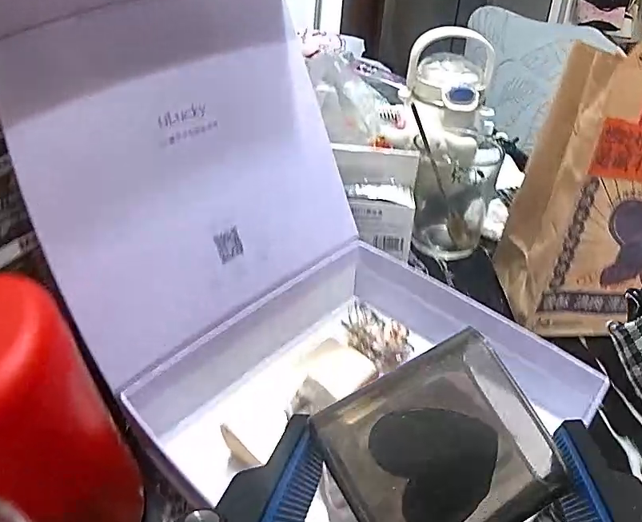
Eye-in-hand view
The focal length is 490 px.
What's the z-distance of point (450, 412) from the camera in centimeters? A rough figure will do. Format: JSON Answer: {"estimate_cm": 9}
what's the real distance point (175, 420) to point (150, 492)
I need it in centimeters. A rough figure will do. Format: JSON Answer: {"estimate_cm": 5}
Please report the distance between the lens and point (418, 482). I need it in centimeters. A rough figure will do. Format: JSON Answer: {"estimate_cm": 9}
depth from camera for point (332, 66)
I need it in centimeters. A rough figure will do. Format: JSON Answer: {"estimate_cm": 46}
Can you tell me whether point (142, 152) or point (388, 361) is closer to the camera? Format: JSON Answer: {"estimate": "point (142, 152)"}
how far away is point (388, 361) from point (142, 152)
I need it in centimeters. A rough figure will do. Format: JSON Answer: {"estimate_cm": 22}
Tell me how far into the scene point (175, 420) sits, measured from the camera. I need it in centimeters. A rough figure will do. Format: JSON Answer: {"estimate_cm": 31}
